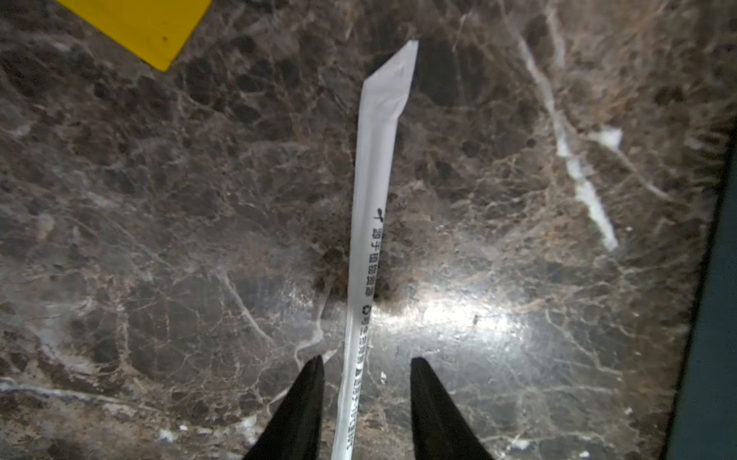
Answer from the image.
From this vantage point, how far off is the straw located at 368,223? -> 0.099 metres.
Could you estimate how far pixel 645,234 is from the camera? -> 0.099 metres.
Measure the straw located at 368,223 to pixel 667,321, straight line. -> 0.134 metres.
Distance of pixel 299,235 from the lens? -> 0.102 metres.
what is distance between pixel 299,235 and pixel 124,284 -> 0.078 metres.
